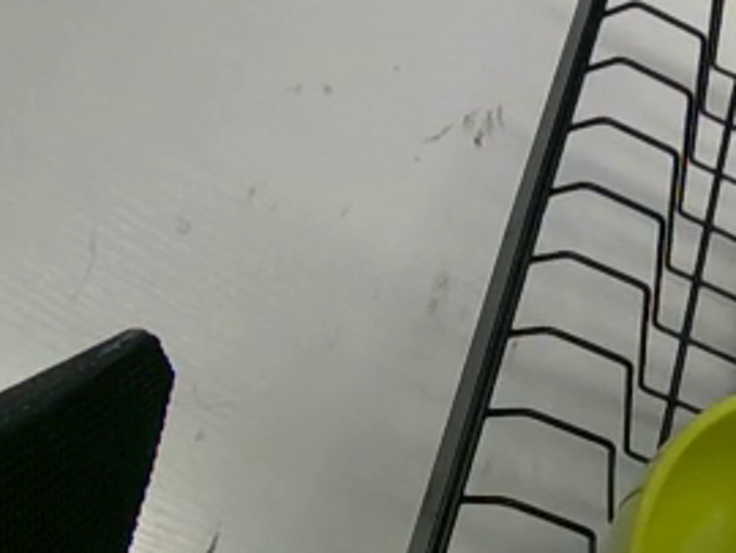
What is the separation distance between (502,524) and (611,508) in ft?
0.160

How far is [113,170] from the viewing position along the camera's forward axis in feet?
1.419

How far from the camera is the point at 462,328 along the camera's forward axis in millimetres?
449

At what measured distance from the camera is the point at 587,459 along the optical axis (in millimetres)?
443

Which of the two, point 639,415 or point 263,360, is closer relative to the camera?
point 263,360

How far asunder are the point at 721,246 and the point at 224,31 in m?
0.248

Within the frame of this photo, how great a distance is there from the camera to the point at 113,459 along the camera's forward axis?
0.444ft

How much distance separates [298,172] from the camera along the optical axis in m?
0.453

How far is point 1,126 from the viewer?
42.7 centimetres

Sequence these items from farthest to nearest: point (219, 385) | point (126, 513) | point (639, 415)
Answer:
1. point (639, 415)
2. point (219, 385)
3. point (126, 513)

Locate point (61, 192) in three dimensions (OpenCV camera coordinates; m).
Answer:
(-0.115, -0.033, 0.425)

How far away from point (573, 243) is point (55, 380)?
1.223 ft

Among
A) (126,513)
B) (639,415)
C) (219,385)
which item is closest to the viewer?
(126,513)

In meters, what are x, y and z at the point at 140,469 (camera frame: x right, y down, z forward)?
(-0.029, 0.025, 0.146)

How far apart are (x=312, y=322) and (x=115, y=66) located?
132mm

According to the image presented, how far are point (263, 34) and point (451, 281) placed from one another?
0.445ft

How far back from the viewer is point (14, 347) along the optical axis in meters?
0.401

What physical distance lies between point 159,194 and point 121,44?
6.8 centimetres

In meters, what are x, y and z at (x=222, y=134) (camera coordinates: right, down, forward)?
(-0.059, -0.059, 0.449)

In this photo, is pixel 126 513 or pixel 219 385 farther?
pixel 219 385

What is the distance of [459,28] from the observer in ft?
1.632

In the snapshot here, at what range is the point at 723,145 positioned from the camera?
50.4 cm

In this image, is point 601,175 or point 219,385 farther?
point 601,175
